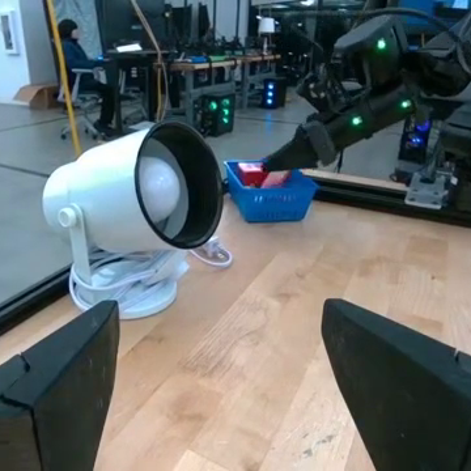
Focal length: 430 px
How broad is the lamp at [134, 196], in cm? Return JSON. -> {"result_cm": 14.4}
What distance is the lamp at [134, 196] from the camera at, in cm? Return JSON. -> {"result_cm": 32.2}
